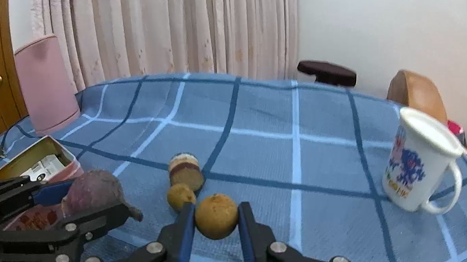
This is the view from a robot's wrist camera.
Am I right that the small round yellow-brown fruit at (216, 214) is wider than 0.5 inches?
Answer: Yes.
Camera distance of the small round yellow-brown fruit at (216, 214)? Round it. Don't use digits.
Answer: Four inches.
